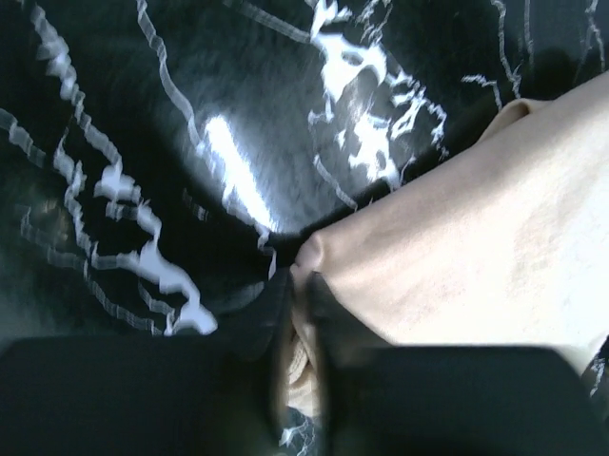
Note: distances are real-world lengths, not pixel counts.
How far are the spot at (x=364, y=197) and the spot at (x=105, y=123) from each other? Roughly is fine. Say it as you would aloud. ten centimetres
Distance of the spot at (x=364, y=197) from the lens? Roughly is fine. Say it as you would aloud. sixteen centimetres
Range to the spot at (x=172, y=56)? Roughly is fine. Say it as you would aloud. eleven centimetres
Could you estimate how much farther the spot at (x=474, y=62) is from the camera than the spot at (x=70, y=149)? Roughly is fine. Say it as you would aloud. five centimetres
What distance is the spot at (x=176, y=388) from the camera at? Roughly is fine. Say it as you would aloud. four centimetres
Estimate the distance that separates the spot at (x=172, y=56) and the spot at (x=70, y=149). Roughly is fine. Say it as you would aloud. four centimetres
